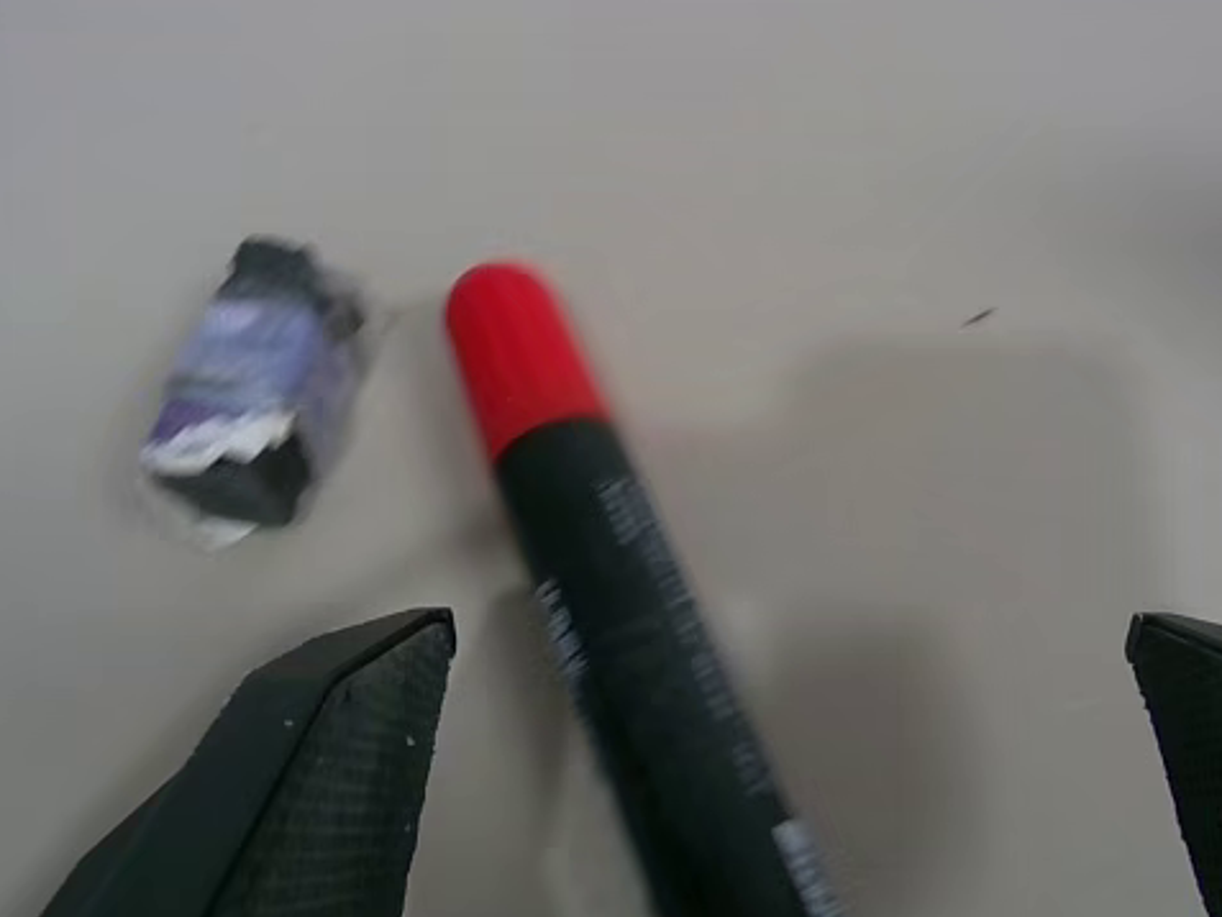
Give me a length estimate for the small dark crumpled scrap near [260, 421]. Answer in inches. Tell me briefly.
Answer: Measured end to end, the small dark crumpled scrap near [260, 421] is approximately 1.4in.
How far off is the red marker near [669, 715] from whoever took this picture, in inches? Tell me briefly.
Answer: The distance between the lens and the red marker near [669, 715] is 4.1in.
